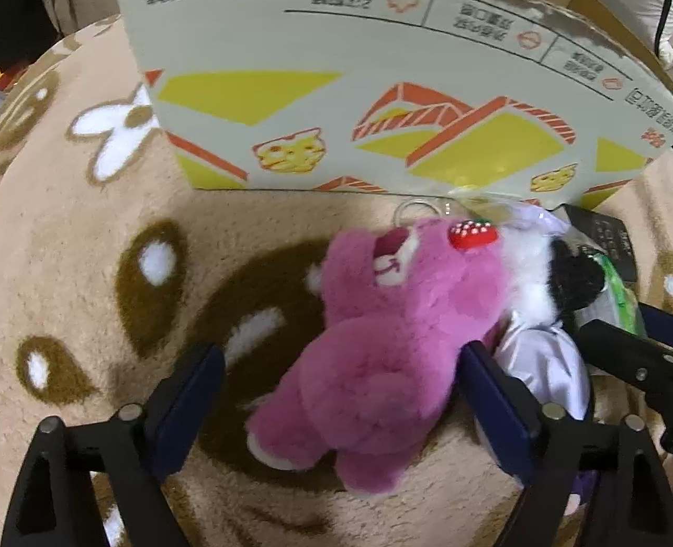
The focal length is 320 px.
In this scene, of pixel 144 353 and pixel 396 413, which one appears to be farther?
pixel 144 353

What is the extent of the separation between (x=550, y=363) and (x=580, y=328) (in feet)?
0.12

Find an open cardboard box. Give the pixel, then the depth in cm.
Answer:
[372, 88], 8.6 cm

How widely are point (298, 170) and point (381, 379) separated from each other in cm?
8.8

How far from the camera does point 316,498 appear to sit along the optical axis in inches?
4.38

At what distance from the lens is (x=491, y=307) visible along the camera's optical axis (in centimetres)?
9.9

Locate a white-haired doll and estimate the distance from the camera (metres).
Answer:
(545, 365), 0.093 metres

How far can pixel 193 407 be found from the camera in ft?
0.27

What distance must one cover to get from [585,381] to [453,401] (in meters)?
0.06

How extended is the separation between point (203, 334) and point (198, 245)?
1.50 inches

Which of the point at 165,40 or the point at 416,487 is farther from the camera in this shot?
the point at 416,487

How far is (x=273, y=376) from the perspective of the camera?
0.403ft

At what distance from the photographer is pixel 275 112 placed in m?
0.10

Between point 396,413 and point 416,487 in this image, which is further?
point 416,487

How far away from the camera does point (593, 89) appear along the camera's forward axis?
0.07m

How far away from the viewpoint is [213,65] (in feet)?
0.24

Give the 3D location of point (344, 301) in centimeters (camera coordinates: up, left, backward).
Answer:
(-0.9, -0.3, -10.7)

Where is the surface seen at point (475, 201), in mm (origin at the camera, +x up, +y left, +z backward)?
(35, -68, -145)

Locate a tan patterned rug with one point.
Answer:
[58,255]

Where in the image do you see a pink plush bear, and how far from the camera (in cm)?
(388,349), 9.2 cm

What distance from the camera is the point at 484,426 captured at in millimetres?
82
